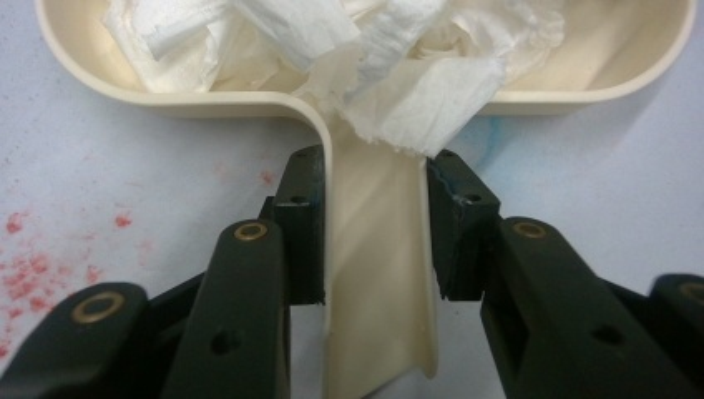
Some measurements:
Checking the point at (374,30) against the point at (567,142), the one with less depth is the point at (374,30).
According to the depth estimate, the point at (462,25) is 85 millimetres from the camera.
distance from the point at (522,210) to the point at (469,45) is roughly 52 millimetres
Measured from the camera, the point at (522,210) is 110 millimetres away.
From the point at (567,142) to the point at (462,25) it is 54 millimetres.
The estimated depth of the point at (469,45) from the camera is 88 millimetres.
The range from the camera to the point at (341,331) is 95 millimetres.
